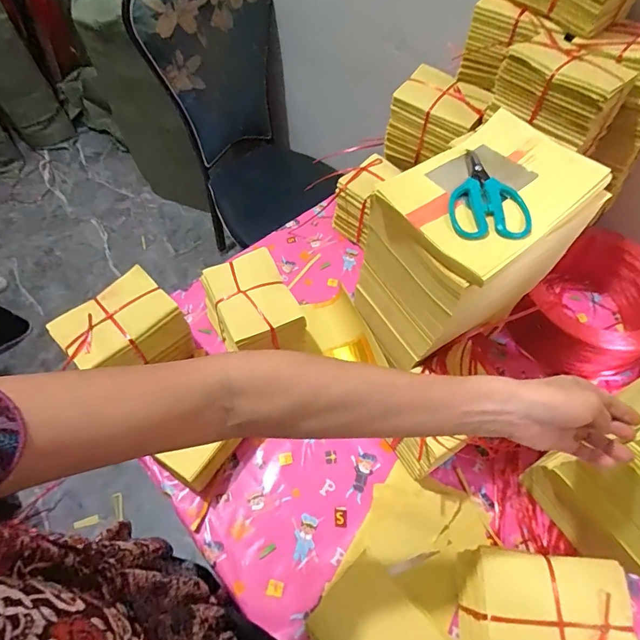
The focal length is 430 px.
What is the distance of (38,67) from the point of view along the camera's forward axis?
220.8 centimetres

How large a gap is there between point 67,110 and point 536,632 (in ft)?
9.194

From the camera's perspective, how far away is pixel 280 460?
2.271 ft

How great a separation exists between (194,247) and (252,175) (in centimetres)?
43.0

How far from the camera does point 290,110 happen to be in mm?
1555

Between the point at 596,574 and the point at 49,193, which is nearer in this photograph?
the point at 596,574

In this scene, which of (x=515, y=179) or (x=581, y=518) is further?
(x=581, y=518)

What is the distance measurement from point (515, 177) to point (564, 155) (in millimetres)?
62

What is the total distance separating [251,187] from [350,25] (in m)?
0.688

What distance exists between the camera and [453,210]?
45.9cm

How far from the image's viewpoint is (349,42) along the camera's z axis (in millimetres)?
1391

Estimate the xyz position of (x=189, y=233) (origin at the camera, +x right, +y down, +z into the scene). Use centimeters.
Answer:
(-60.9, -40.9, 199.7)

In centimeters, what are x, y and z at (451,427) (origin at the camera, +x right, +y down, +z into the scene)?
(11.0, 8.9, 35.9)

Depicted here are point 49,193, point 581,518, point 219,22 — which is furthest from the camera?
point 49,193

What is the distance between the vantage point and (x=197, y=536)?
0.637 m

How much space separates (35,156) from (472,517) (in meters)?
2.581

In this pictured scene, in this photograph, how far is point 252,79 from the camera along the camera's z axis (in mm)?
1438

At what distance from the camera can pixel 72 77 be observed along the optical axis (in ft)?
6.874

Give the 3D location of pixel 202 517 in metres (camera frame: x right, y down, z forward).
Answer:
(-0.171, 0.288, 0.649)

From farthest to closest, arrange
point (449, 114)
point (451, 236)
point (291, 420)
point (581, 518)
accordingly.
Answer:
point (449, 114) > point (581, 518) > point (451, 236) > point (291, 420)

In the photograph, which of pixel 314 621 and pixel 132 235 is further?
pixel 132 235

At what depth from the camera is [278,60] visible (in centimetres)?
138.5

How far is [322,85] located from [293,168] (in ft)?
1.088
